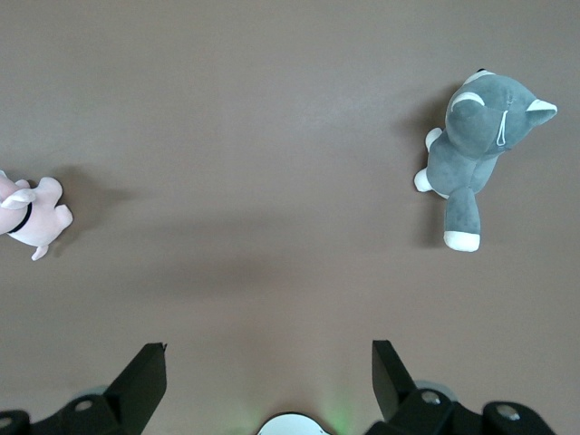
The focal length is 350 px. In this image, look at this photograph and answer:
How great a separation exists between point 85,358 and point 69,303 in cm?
12.0

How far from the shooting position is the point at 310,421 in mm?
705

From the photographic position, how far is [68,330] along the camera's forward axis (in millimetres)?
690

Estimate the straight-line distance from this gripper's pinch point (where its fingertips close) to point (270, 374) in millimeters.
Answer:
594

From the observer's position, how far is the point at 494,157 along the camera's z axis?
0.515m

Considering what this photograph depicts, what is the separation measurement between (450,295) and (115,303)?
0.647 metres

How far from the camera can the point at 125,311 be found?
2.235 feet

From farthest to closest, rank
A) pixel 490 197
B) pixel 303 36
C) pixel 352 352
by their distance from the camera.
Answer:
1. pixel 352 352
2. pixel 490 197
3. pixel 303 36

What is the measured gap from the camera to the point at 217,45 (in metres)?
0.593

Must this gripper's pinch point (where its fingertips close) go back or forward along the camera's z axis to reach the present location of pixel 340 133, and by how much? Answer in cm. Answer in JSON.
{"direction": "forward", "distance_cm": 45.1}

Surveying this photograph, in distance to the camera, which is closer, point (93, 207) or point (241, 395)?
point (93, 207)

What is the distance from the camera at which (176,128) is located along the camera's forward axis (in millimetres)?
618

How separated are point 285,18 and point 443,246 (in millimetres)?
489

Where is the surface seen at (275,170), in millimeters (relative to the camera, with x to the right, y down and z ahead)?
(-31, -86, 629)

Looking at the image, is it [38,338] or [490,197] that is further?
[38,338]

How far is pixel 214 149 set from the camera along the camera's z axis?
0.623 meters

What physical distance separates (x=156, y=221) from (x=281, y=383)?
1.326ft

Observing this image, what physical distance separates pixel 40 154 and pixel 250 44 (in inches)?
16.81

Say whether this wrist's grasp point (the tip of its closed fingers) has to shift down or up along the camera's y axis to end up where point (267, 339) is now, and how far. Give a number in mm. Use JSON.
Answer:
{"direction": "down", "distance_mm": 177}

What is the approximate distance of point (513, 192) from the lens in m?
0.628

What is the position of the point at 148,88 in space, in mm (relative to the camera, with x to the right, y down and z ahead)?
(-251, -227, 607)

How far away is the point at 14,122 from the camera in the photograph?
0.620 meters

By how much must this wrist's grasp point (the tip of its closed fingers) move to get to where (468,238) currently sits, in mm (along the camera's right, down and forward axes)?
(278, -30, 364)

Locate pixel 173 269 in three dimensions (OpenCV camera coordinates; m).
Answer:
(-0.225, 0.096, 0.664)

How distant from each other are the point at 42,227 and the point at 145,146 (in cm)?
22.2

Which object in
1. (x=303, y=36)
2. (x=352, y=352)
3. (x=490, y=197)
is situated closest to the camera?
(x=303, y=36)
